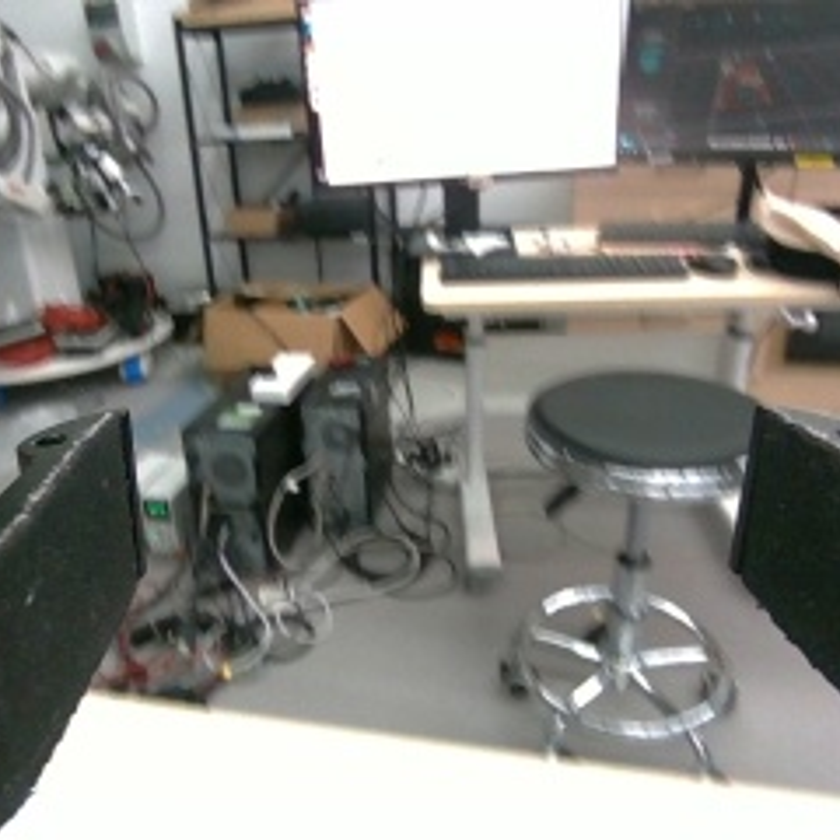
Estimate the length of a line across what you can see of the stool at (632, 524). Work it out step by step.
Actual size ≈ 56.8 cm
Endpoints: (614, 731), (646, 372)
Size in the image = √((646 − 614)² + (731 − 372)²) = 360 px
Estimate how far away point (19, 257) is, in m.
2.818
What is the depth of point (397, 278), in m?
2.860
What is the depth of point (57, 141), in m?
2.916
